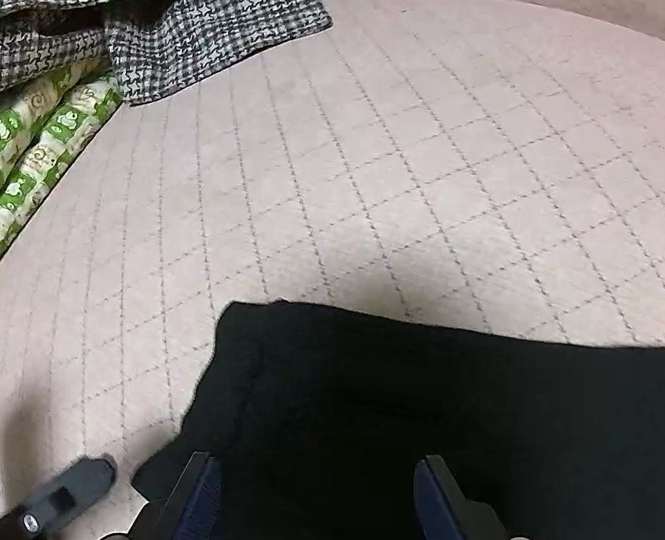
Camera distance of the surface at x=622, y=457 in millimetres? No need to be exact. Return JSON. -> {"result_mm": 124}
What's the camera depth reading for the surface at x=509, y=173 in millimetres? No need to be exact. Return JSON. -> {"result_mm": 229}
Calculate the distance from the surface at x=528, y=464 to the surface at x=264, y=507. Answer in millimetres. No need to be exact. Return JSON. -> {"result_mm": 106}
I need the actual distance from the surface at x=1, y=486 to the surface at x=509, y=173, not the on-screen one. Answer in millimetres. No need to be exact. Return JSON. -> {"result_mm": 385}
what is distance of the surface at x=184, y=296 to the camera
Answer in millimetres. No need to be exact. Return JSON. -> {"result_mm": 241}
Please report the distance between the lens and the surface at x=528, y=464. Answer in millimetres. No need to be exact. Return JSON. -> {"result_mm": 135}
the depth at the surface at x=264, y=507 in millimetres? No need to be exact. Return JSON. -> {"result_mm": 153}
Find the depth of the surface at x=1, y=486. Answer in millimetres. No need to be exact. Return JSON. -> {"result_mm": 203}
